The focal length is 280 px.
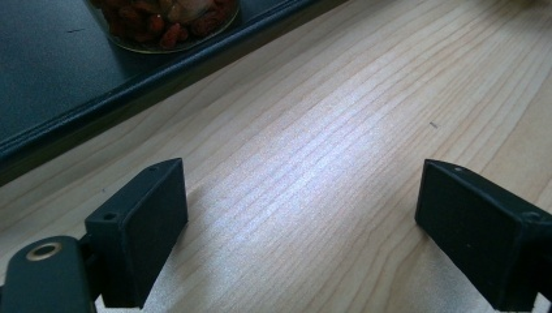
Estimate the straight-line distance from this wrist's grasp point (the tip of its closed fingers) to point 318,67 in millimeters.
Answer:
58

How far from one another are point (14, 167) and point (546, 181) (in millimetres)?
195

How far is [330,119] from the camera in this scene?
123mm

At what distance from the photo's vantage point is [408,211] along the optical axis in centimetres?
10.3

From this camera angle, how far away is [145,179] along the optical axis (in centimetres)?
7.5

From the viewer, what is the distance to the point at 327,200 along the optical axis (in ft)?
0.344

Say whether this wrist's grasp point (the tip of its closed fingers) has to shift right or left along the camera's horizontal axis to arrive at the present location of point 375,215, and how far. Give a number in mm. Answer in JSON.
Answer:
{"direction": "right", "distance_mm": 26}

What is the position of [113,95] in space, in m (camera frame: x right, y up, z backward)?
(-0.060, 0.022, -0.105)

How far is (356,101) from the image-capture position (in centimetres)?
12.9

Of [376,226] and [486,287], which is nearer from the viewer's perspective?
[486,287]

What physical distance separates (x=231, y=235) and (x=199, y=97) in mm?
66

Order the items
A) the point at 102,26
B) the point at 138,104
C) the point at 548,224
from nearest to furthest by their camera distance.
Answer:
the point at 548,224
the point at 138,104
the point at 102,26

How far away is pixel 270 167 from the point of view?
0.366 feet

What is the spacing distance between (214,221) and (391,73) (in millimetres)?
108

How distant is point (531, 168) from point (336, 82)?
8.6 cm

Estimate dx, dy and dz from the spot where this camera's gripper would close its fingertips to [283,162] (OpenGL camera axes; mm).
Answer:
(-7, 4, 0)

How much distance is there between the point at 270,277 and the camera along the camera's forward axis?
0.299 ft

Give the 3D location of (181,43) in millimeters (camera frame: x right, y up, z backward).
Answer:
(-43, 52, -129)

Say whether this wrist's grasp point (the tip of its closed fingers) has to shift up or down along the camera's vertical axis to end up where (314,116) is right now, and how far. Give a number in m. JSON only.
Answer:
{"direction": "up", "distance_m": 0.024}

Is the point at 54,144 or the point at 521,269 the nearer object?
the point at 521,269

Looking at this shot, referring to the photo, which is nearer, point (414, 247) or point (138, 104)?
point (414, 247)

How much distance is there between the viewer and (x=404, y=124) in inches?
4.81

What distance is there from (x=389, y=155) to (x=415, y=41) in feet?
0.252

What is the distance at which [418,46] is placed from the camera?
0.486ft

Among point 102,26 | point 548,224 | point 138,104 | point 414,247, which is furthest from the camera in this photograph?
point 102,26

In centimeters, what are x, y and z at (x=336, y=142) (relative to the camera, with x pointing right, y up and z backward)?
(2.6, 0.6, -11.7)

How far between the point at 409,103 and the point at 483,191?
0.072 metres
